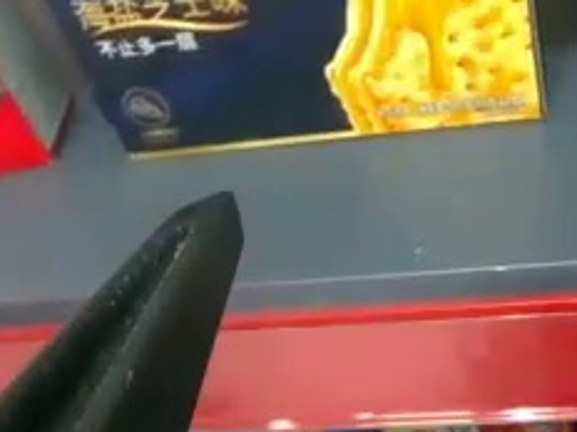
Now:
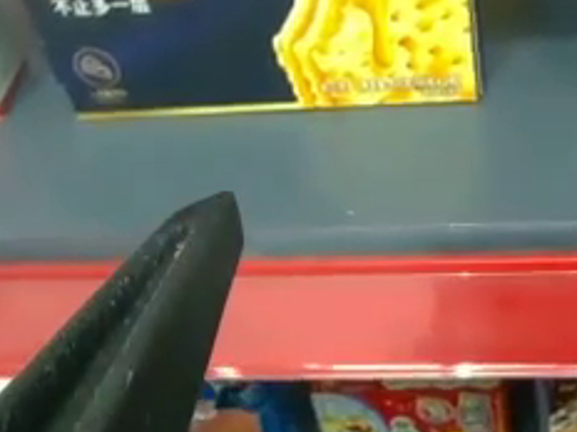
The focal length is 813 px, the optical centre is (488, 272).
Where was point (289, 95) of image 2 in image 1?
[344, 124]
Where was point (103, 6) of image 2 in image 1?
[149, 46]
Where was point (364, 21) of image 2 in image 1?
[420, 44]
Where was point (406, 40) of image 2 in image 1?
[465, 61]
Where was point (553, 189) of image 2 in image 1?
out of view
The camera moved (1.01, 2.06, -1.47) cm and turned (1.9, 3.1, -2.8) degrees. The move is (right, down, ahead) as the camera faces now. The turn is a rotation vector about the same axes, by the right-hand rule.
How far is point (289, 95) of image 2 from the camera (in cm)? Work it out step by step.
Match in image 1: (344, 124)
Lens distortion: small
Corrected for the turn = (344, 124) rotated by (-1.9, -3.1, 2.8) degrees = (306, 142)
Shift in y = 142 - 95 = 47 px
Pixels from centre = 142 - 272 = -130 px
Depth = (focal length * move down - pixels from centre * move ahead) / shift = (813 * 2.06 - (-130) * (-1.47)) / 47 = (1674.78 - 191.1) / 47 = 1483.68 / 47 = 31.6 cm
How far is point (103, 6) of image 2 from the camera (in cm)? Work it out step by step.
Match in image 1: (149, 46)
Lens distortion: small
Corrected for the turn = (149, 46) rotated by (-1.9, -3.1, 2.8) degrees = (111, 52)
Shift in y = 52 - 6 = 46 px
Pixels from centre = 52 - 272 = -220 px
Depth = (focal length * move down - pixels from centre * move ahead) / shift = (813 * 2.06 - (-220) * (-1.47)) / 46 = (1674.78 - 323.4) / 46 = 1351.38 / 46 = 29.4 cm
